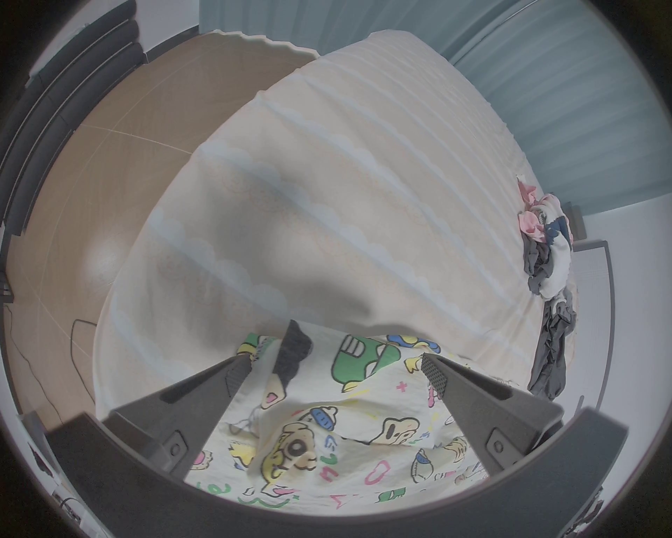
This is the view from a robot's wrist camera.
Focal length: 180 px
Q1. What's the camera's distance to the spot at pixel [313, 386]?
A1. It's 9.4 cm away.

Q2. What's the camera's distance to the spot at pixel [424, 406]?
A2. It's 11.6 cm away.

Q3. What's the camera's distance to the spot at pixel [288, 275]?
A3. It's 12.7 cm away.

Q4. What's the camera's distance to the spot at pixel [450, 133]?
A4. It's 24.0 cm away.

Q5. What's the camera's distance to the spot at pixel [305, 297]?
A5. It's 12.9 cm away.

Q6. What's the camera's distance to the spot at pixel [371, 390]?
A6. It's 11.0 cm away.

